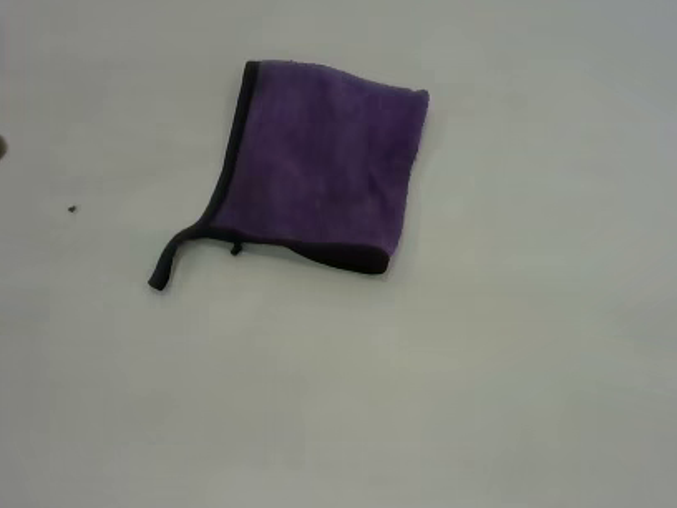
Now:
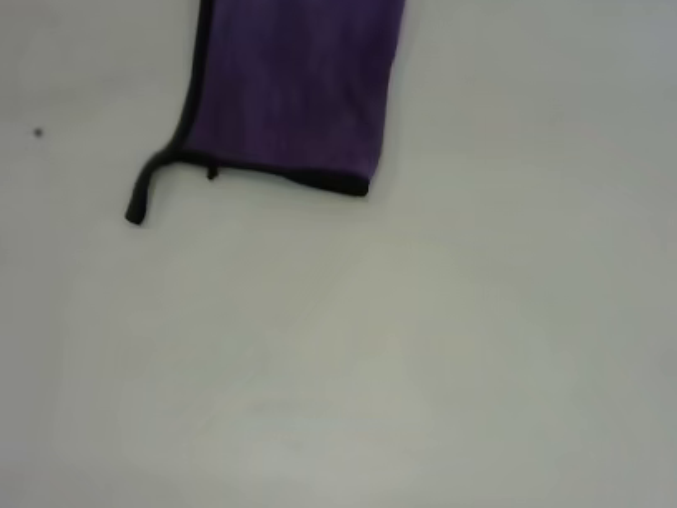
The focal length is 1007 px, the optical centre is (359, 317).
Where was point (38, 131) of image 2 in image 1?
[73, 209]
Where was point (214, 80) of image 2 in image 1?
[245, 168]
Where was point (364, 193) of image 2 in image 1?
[383, 271]
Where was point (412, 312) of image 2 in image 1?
[429, 382]
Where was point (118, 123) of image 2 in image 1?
[150, 205]
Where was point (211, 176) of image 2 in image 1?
[235, 252]
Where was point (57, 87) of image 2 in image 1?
[95, 173]
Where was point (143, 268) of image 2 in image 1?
[162, 330]
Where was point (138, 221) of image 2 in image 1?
[161, 288]
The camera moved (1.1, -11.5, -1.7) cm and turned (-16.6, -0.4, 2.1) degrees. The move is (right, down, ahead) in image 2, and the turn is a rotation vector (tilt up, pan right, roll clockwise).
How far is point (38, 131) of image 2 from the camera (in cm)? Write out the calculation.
Match in image 1: (73, 209)
Lens distortion: small
With the camera's turn undone = (73, 209) rotated by (16.6, 0.4, -2.1) degrees = (49, -92)
Disparity in y = -92 − 131 = -223 px
Pixels from centre = -92 − 317 = -409 px
Depth = (focal length × move down − pixels from centre × move ahead) ÷ disparity = (1007 × (-11.5) − (-409) × (-1.7)) ÷ (-223) = (-11580.5 − 695.3) ÷ (-223) = -12275.8 ÷ (-223) = 55.0 cm
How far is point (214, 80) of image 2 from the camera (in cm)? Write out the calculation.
Match in image 1: (245, 168)
Lens distortion: small
With the camera's turn undone = (245, 168) rotated by (16.6, 0.4, -2.1) degrees = (231, -148)
Disparity in y = -148 − 80 = -228 px
Pixels from centre = -148 − 317 = -465 px
Depth = (focal length × move down − pixels from centre × move ahead) ÷ disparity = (1007 × (-11.5) − (-465) × (-1.7)) ÷ (-228) = (-11580.5 − 790.5) ÷ (-228) = -12371 ÷ (-228) = 54.3 cm
